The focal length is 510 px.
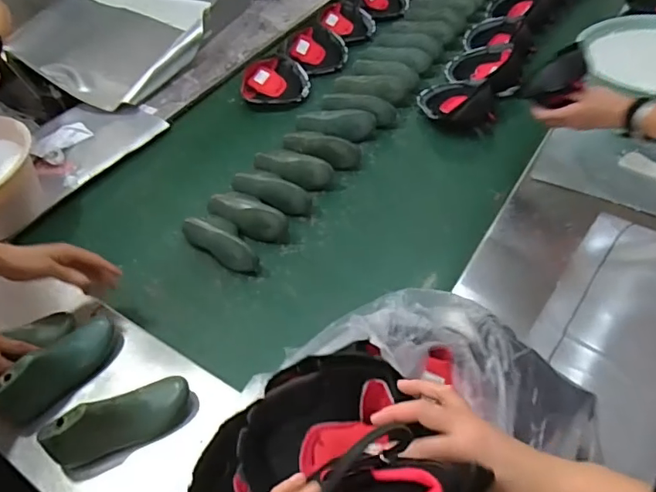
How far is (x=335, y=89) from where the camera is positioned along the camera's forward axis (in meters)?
1.209

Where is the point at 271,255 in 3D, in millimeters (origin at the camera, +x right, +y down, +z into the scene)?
(-103, 17, 932)

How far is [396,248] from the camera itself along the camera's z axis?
974 mm

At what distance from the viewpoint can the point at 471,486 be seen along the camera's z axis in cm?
34.0

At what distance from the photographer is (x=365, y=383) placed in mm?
513

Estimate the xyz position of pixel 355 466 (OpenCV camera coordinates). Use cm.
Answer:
(1.8, 14.8, 34.3)

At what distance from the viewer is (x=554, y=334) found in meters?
0.748

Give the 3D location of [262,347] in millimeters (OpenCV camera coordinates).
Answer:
(-111, 171, 862)

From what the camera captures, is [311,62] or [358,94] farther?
[311,62]

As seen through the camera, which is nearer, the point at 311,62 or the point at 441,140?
the point at 441,140

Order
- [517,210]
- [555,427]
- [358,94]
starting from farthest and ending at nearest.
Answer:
1. [358,94]
2. [517,210]
3. [555,427]

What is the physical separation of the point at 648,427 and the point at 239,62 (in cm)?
119.9

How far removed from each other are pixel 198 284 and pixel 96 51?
92.5 cm

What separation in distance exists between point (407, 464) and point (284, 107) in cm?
102.2

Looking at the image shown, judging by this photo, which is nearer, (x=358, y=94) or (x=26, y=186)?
(x=26, y=186)

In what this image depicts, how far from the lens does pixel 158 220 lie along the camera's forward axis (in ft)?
3.298

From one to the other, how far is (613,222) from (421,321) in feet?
1.538

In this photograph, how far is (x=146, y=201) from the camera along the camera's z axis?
1.044 metres

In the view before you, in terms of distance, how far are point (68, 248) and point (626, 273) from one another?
85.6 centimetres

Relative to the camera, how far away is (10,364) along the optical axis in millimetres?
712

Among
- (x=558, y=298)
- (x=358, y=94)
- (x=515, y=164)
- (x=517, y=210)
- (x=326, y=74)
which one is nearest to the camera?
(x=558, y=298)

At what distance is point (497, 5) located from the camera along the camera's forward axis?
4.719ft

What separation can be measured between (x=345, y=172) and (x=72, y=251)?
1.748ft
